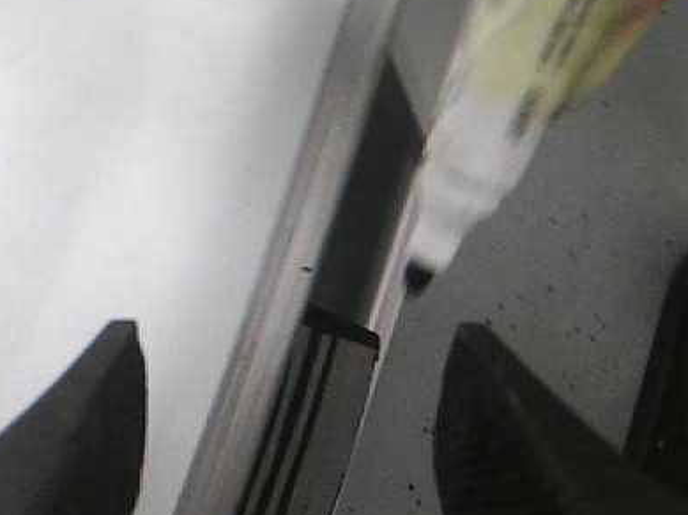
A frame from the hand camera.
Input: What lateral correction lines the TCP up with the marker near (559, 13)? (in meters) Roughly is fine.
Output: 0.04 meters to the right, roughly.
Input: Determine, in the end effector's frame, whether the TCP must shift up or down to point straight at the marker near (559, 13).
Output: The gripper should go up.
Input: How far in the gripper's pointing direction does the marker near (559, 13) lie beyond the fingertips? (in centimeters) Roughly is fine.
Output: Approx. 2 centimeters.
